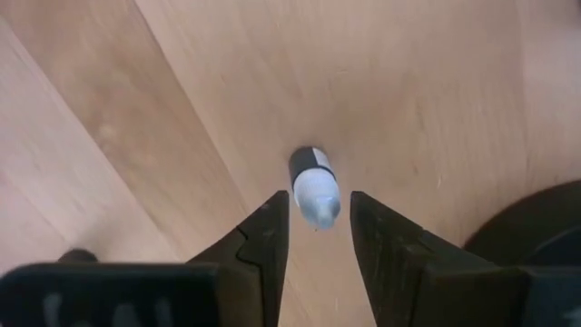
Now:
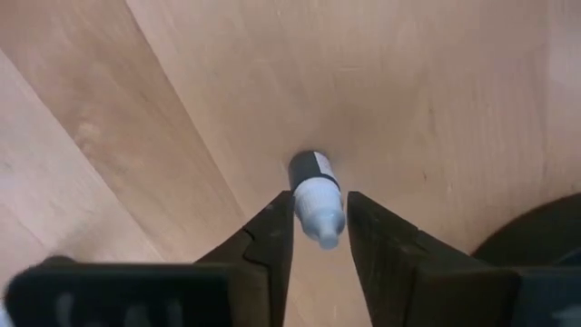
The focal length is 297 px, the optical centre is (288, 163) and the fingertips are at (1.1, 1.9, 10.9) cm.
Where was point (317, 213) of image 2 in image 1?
[314, 198]
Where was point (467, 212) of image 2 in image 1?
[458, 203]
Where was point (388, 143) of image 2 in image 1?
[380, 138]
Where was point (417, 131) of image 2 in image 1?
[406, 128]
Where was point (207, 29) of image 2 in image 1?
[214, 39]
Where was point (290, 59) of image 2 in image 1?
[288, 64]
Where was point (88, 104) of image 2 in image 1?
[108, 108]
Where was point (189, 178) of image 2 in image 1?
[197, 173]
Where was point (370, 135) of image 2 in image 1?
[364, 132]
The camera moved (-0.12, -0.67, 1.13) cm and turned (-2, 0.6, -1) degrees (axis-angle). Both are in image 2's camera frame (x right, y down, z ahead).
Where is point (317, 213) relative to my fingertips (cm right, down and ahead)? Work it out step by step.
Match in image 1: (314, 198)
Lens distortion: small
With the camera's turn undone = (314, 198) rotated by (2, -0.6, 1) degrees = (310, 188)
Shift in y = 188 − 213 = -25 px
Pixels from centre = 188 − 163 = 25 px
Depth = (focal length × move down − pixels from centre × move ahead) / shift = (297 × (-0.67) − 25 × 1.13) / (-25) = (-198.99 − 28.25) / (-25) = -227.24 / (-25) = 9.1 cm
Right of the camera = (x − centre x) × depth / focal length = (317 − 288) × 9.1 / 297 = 0.9 cm
Down from the camera = (y − centre y) × depth / focal length = (213 − 163) × 9.1 / 297 = 1.5 cm
Offset = (right, down, depth) − fingertips = (0.9, 1.5, 9.1) − (1.1, 1.9, 10.9) = (-0.2, -0.4, -1.8) cm
Between the fingers? yes
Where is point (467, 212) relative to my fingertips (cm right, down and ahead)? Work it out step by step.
Match in image 1: (458, 203)
Lens distortion: small
With the camera's turn undone = (458, 203) rotated by (2, -0.6, 1) degrees = (453, 195)
Shift in y = 195 − 212 = -17 px
Pixels from centre = 195 − 163 = 32 px
Depth = (focal length × move down − pixels from centre × move ahead) / shift = (297 × (-0.67) − 32 × 1.13) / (-17) = (-198.99 − 36.16) / (-17) = -235.15 / (-17) = 13.8 cm
Right of the camera = (x − centre x) × depth / focal length = (467 − 288) × 13.8 / 297 = 8.3 cm
Down from the camera = (y − centre y) × depth / focal length = (212 − 163) × 13.8 / 297 = 2.3 cm
Offset = (right, down, depth) − fingertips = (8.3, 2.3, 13.8) − (1.1, 1.9, 10.9) = (7.2, 0.4, 2.9) cm
Between the fingers? no
